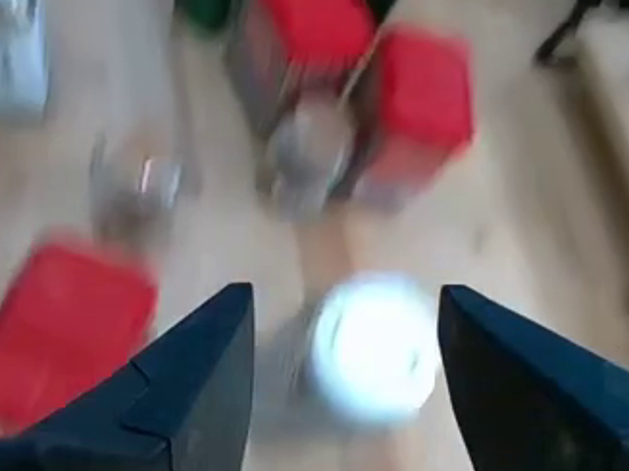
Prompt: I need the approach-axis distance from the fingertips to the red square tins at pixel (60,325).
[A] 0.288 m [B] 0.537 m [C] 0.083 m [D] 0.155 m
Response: [C]

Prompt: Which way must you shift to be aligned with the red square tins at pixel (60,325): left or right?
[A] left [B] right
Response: [A]

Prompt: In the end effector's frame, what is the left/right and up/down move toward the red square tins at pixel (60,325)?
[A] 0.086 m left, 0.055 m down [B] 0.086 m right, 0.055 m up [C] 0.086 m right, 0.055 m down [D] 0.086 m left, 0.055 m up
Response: [A]

